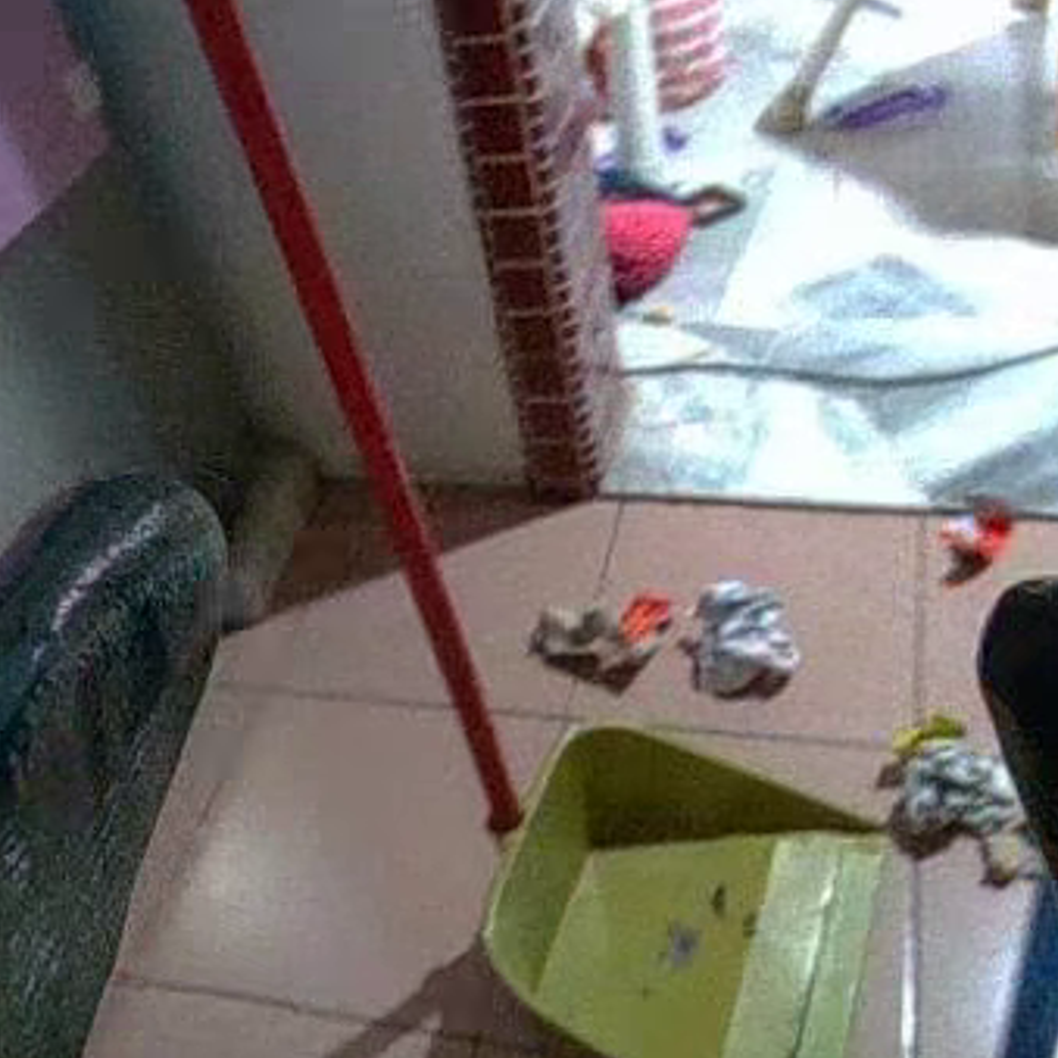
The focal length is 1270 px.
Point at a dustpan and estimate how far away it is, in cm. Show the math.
Position in the image: (685, 903)
Endpoints: (504, 865), (854, 991)
Size in the image = sqrt((854 - 504)**2 + (991 - 865)**2) = 372 px
Physical size ~ 26.2 cm
Distance from the camera = focal length * physical size / size in the image = 1270 * 26.2 / 372 = 89.4 cm
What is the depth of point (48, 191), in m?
0.956
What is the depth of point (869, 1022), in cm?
87.7
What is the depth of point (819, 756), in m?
1.040
